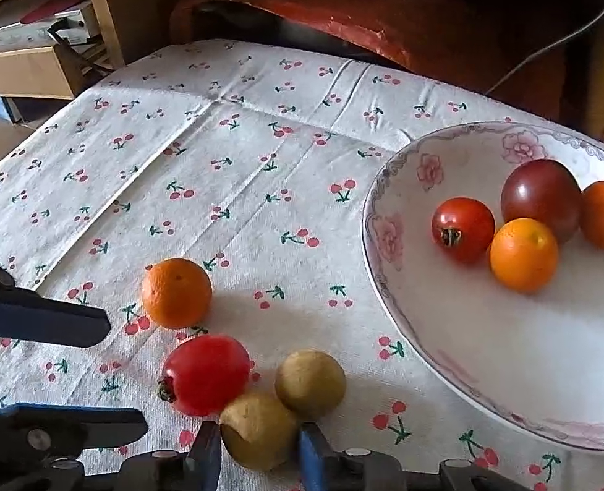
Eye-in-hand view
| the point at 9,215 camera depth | 25 cm |
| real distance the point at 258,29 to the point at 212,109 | 12 cm |
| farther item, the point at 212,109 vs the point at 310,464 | the point at 212,109 |
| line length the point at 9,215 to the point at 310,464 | 25 cm |
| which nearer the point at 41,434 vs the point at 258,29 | the point at 41,434 |
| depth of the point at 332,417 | 17 cm |
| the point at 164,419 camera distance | 17 cm |
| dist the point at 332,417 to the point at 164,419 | 7 cm |
